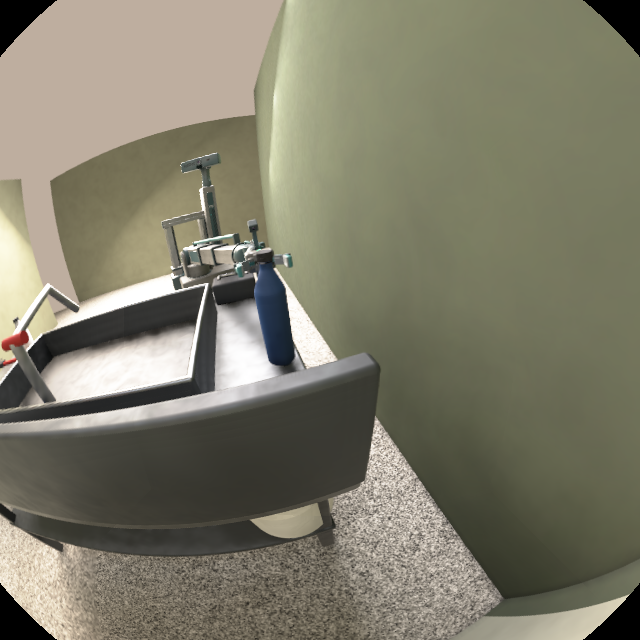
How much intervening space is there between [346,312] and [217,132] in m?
5.030

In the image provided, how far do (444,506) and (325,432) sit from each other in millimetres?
1104

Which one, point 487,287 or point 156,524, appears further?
point 487,287

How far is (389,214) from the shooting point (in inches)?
34.24

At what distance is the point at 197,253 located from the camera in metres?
1.118

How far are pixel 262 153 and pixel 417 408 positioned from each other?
405.9 centimetres

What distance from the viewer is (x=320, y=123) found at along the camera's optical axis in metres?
1.173

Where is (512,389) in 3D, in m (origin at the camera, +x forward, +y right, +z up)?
(0.498, 0.501, -0.181)

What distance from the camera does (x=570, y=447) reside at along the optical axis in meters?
0.310

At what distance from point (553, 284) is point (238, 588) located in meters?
1.481

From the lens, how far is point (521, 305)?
445 mm

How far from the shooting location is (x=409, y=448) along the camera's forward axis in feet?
3.564

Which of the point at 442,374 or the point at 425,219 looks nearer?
the point at 425,219

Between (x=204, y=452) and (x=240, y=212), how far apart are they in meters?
5.494

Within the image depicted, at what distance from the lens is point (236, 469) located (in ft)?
0.712

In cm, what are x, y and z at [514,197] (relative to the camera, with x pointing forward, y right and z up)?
(38.4, 42.7, 26.9)

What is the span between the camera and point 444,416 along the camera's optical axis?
798 millimetres

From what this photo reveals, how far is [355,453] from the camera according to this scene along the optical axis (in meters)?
0.272

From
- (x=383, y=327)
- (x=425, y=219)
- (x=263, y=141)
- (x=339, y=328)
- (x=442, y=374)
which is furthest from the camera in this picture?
(x=263, y=141)

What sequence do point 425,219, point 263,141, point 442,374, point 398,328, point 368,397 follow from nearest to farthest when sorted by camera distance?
point 368,397
point 425,219
point 442,374
point 398,328
point 263,141

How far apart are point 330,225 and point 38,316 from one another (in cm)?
555.1

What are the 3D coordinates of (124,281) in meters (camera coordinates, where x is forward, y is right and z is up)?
(4.496, -4.522, 0.890)

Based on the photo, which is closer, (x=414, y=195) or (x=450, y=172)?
(x=450, y=172)
